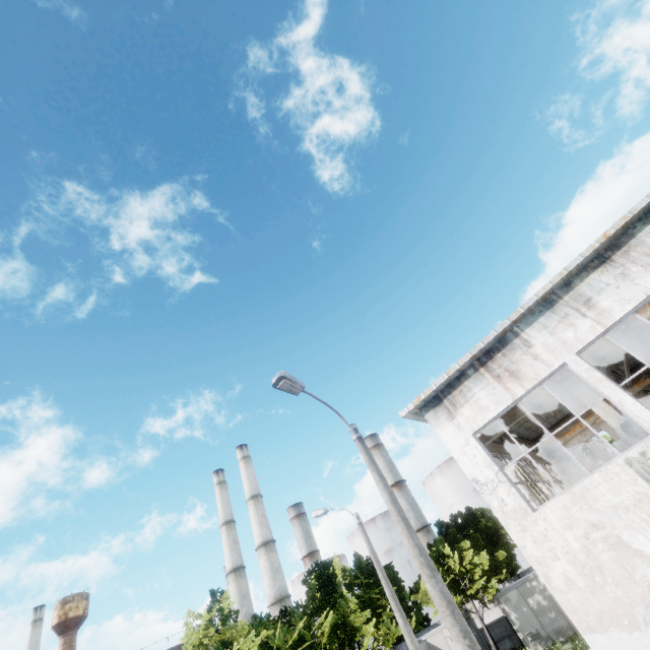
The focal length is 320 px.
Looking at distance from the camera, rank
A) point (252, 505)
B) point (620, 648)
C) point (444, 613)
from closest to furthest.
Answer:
point (444, 613)
point (620, 648)
point (252, 505)

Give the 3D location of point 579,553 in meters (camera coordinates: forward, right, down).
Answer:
(8.55, 6.69, 6.00)

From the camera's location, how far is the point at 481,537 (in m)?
28.9

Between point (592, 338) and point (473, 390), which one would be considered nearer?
point (592, 338)

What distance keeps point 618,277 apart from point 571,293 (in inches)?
47.2

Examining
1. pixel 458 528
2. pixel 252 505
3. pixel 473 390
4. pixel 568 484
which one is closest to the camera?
pixel 473 390

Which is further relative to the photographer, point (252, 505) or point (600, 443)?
point (252, 505)

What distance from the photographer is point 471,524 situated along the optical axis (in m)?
31.2

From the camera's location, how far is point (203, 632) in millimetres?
17141

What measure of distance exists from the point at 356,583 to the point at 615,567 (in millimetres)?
20815

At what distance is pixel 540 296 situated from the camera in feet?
35.2

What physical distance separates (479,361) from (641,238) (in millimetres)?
5897

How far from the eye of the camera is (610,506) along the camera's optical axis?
332 inches

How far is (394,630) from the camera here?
22.7m

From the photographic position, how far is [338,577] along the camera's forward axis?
75.3ft

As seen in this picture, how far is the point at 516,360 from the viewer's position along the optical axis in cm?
1100

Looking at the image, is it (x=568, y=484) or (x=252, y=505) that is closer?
(x=568, y=484)

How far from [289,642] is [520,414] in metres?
17.0

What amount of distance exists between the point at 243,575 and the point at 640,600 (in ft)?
162

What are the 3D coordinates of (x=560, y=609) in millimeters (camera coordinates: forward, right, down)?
(21875, 15825, 19175)

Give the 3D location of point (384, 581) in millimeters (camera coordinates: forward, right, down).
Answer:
(13484, 2465, 10640)

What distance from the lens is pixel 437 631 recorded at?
25.9 meters

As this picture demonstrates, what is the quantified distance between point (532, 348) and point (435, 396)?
3.71 m
